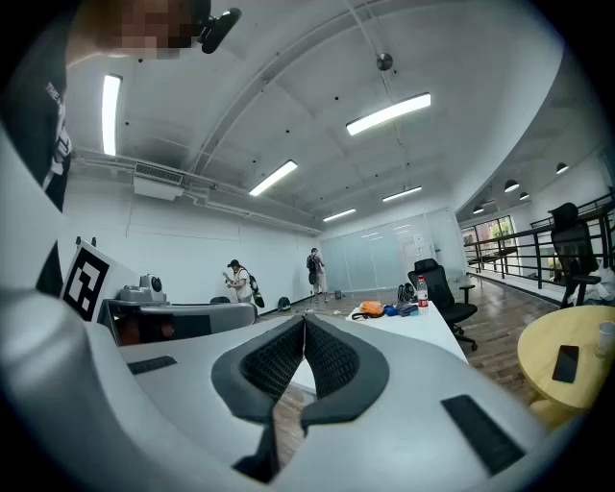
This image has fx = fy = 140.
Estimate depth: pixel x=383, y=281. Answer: 485.6 centimetres
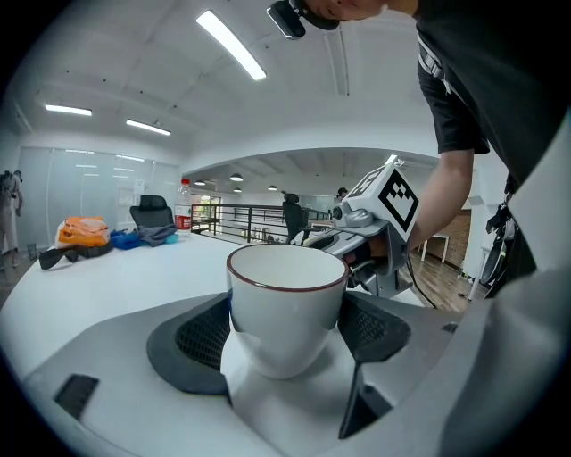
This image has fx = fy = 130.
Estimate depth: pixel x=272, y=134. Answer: 257.8 centimetres
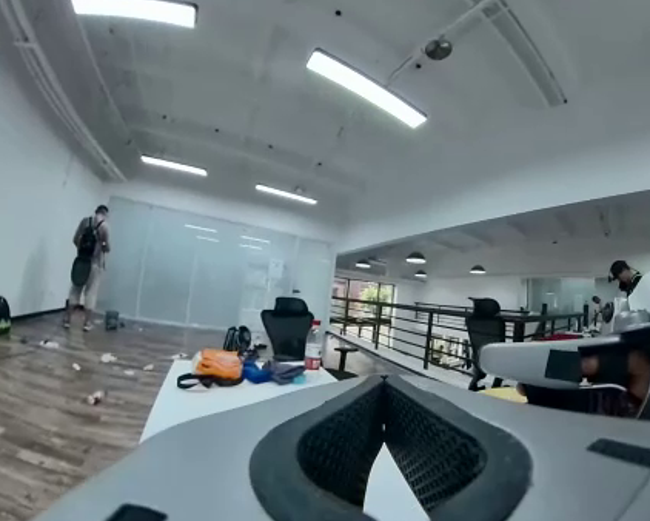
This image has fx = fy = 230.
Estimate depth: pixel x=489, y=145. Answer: 235.4 centimetres
